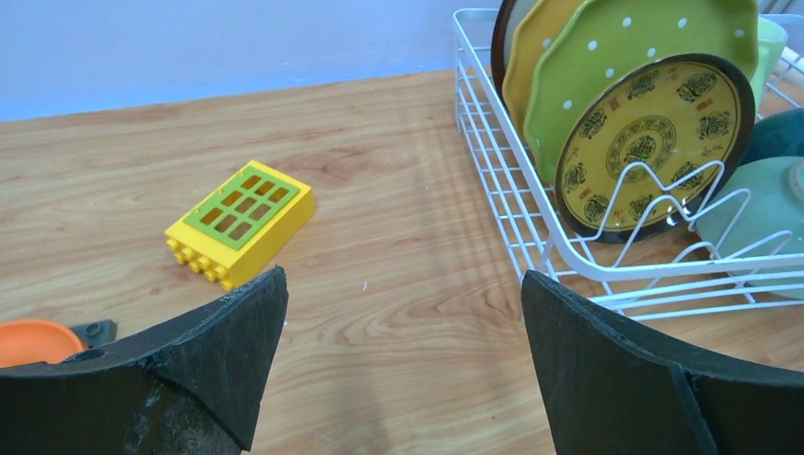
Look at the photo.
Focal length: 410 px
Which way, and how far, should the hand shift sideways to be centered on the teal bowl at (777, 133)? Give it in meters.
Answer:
right by 0.331
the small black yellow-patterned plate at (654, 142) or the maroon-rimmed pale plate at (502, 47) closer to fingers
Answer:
small black yellow-patterned plate
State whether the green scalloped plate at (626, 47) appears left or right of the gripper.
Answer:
right
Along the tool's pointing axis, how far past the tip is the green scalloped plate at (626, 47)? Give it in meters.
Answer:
0.234
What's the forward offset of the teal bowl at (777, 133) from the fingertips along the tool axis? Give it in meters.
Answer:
0.218
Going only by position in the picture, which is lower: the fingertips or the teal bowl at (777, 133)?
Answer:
the fingertips
